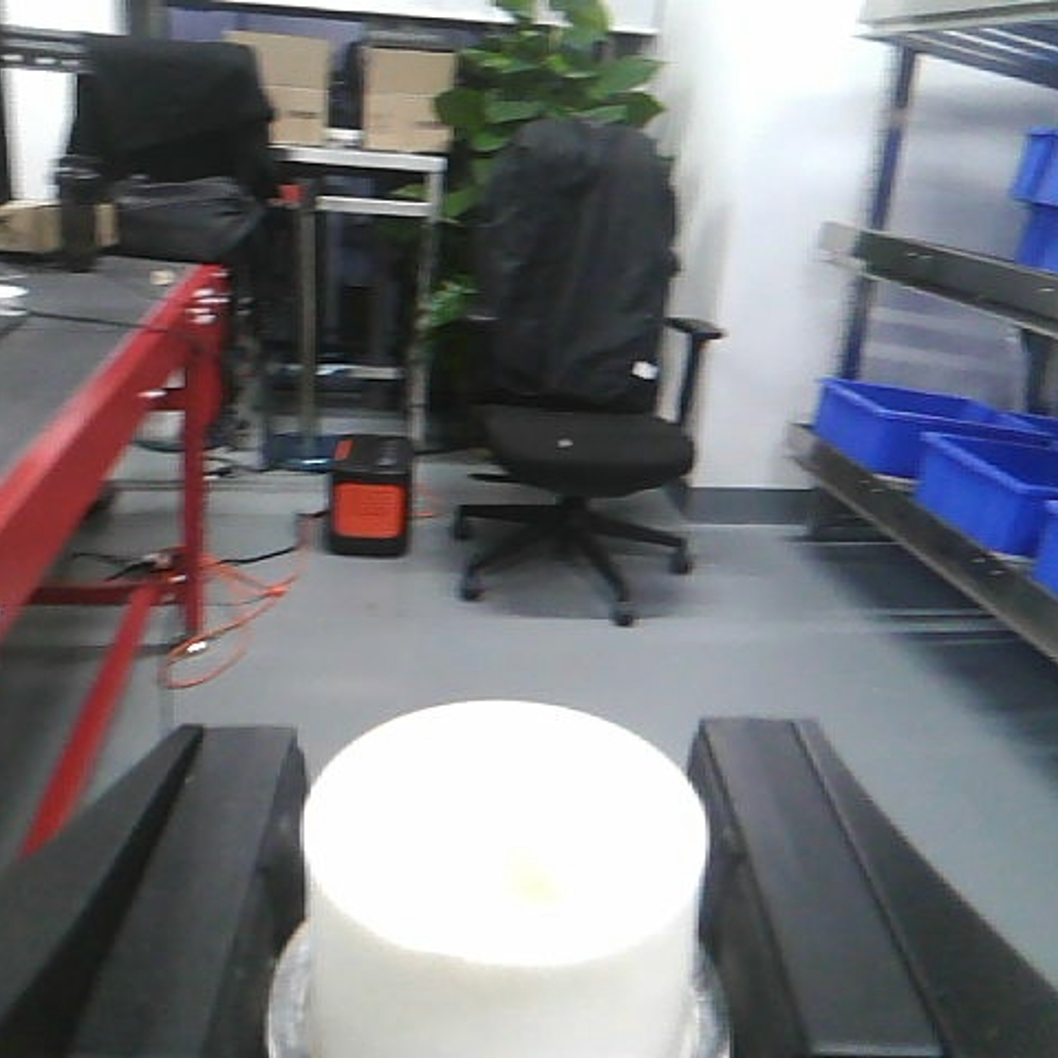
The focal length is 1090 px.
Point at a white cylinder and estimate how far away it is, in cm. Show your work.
Position in the image: (503, 871)
Edge pixels: (309, 879), (699, 879)
Size in pixels = 699 - 309 = 390 px
Actual size ≈ 3.3 cm
Depth = focal length · actual size / size in pixels = 1090 · 3.3 / 390 = 9.2 cm
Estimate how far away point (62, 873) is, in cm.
8.7
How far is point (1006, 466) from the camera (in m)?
2.72
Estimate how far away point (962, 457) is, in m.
2.57
